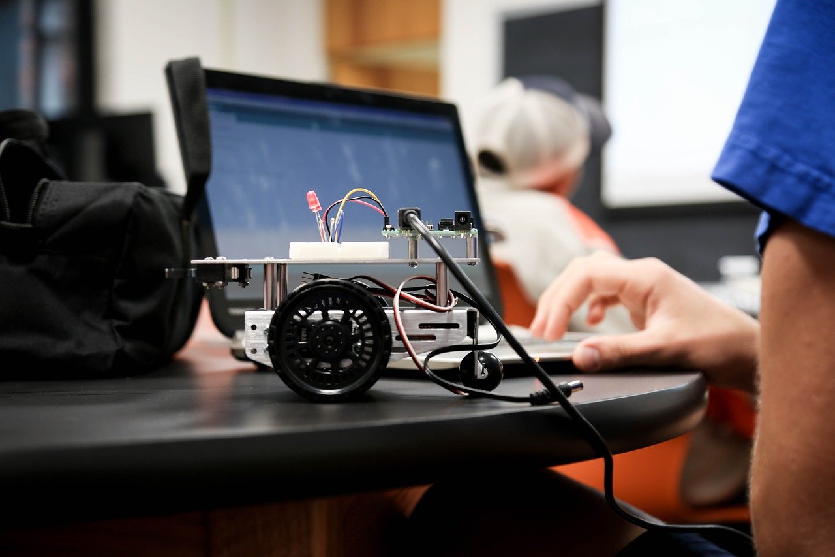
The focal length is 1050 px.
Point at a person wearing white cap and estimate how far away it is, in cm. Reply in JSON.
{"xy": [537, 181], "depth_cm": 205.1}
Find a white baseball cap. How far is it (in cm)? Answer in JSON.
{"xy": [536, 130], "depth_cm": 204.9}
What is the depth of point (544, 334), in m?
1.169
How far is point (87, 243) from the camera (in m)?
1.029
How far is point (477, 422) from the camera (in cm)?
84.6
